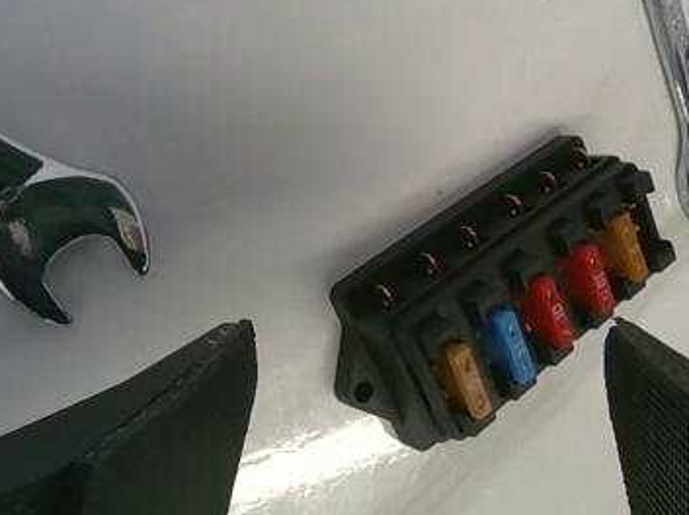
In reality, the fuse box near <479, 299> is 2 in wide.
